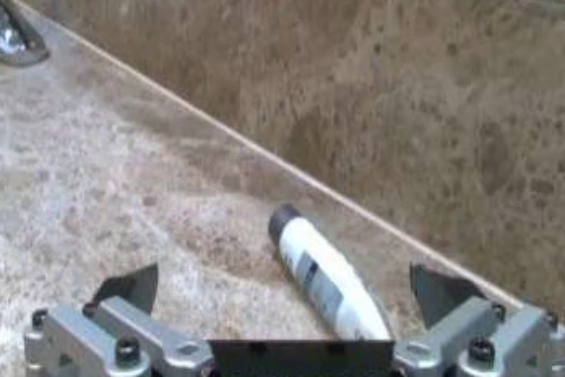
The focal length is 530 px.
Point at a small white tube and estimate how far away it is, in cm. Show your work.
Position in the image: (327, 278)
Edge pixels: (307, 294), (348, 263)
Size in the image = √((348 − 307)² + (294 − 263)²) = 51 px
Actual size ≈ 2.6 cm
Distance = focal length × actual size ÷ size in the image = 530 × 2.6 ÷ 51 = 27.0 cm
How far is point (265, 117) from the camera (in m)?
0.40
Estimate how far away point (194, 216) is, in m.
0.34
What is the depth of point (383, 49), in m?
0.32
